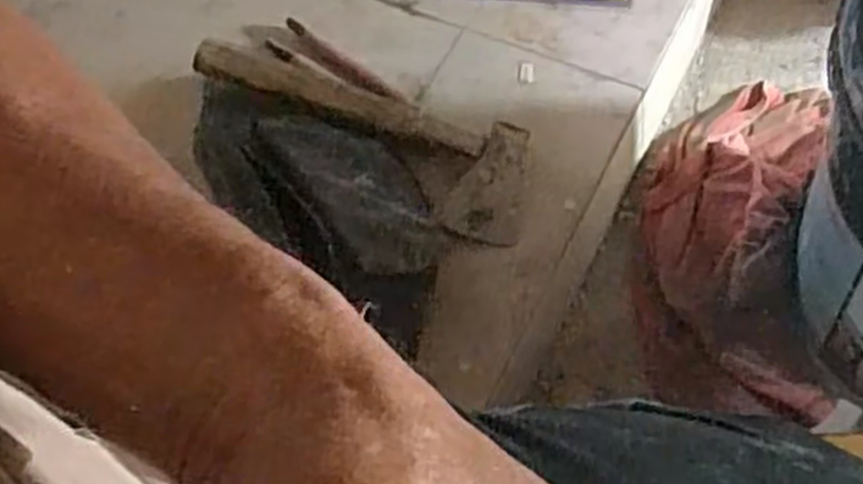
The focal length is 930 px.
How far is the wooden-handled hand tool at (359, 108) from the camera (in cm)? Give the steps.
Edges: (192, 64), (526, 184)
True size across the view ≈ 31.9 cm
Size in the image = sqrt((526 - 192)^2 + (184 - 64)^2) = 355 px
Distance = focal length * true size / size in the image = 930 * 31.9 / 355 = 83.6 cm
